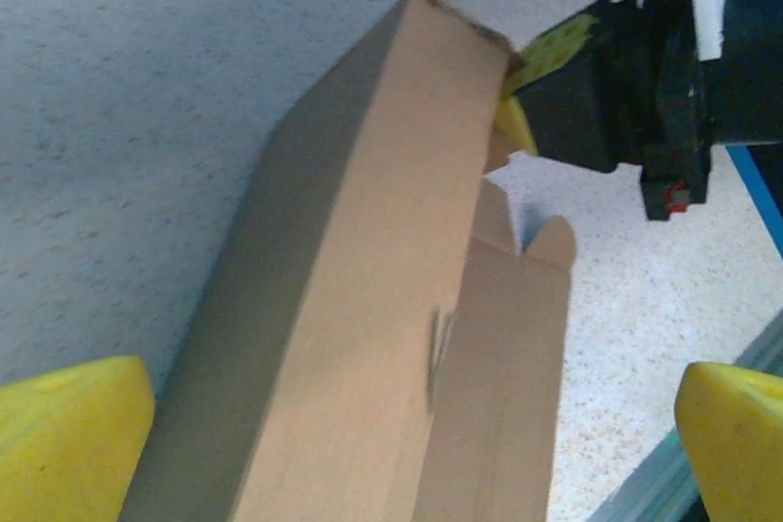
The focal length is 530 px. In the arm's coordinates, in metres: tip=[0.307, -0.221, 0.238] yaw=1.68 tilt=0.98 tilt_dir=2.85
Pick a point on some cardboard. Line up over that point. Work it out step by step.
Cardboard: at (317, 372)
Going straight down, the gripper lands at: (296, 396)
Gap right in the picture ≈ 0.006 m
Gap up in the picture ≈ 0.006 m
Picture right, in the arm's axes = (cos(yaw), sin(yaw)) = (cos(1.68), sin(1.68)) = (-0.109, 0.994)
Picture up, in the arm's axes = (-sin(yaw), cos(yaw)) = (-0.994, -0.109)
Move = gap right * picture right + gap up * picture up = 0.006 * (-0.109, 0.994) + 0.006 * (-0.994, -0.109) = (-0.007, 0.005) m
Goal = tip + move = (0.307, -0.221) + (-0.007, 0.005) = (0.300, -0.216) m
Length of the move = sqrt((-0.007)^2 + 0.005^2) = 0.009 m
Lined up before moving (within 0.02 m)? 0.009 < 0.02, so yes
